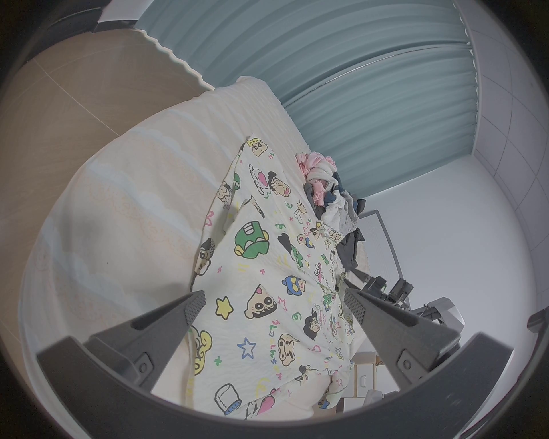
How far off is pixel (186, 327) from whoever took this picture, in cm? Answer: 6.8 cm
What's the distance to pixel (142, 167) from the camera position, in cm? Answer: 10.8 cm
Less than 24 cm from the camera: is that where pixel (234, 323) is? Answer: Yes
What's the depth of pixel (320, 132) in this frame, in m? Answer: 1.313 m
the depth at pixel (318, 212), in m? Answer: 0.540 m
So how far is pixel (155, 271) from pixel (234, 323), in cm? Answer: 8.8 cm
